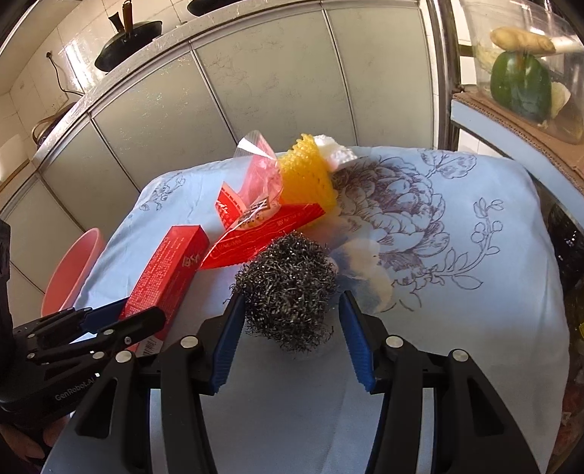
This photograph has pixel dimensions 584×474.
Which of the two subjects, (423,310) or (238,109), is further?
(238,109)

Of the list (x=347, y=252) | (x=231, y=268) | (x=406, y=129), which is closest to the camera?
(x=347, y=252)

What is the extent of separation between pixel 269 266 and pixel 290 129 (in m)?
0.679

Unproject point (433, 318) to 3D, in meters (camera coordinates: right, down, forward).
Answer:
(0.084, 0.048, 0.114)

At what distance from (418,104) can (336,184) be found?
80.7 cm

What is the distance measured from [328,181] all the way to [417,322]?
119 millimetres

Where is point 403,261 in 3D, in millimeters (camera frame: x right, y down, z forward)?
(75, 17, 145)

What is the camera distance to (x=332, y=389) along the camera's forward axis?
107 mm

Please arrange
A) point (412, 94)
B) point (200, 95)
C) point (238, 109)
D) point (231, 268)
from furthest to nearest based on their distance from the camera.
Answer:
point (412, 94) > point (238, 109) > point (200, 95) > point (231, 268)

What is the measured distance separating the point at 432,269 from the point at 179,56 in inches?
29.11

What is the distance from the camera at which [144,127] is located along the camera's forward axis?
56.4cm

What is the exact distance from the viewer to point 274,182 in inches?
4.98

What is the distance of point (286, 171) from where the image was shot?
0.180 m

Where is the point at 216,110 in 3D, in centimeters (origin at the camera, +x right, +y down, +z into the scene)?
(-22.6, -37.9, 60.0)

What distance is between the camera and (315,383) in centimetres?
11.2

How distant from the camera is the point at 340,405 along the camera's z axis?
0.326ft

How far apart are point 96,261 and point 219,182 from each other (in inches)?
8.67

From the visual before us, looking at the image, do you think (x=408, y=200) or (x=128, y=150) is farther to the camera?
(x=128, y=150)

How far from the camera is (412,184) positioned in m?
0.177

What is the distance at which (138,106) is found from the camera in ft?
1.683

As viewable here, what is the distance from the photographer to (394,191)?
0.182 metres

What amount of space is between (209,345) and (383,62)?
2.823 feet

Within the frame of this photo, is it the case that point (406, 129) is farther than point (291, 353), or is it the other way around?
point (406, 129)
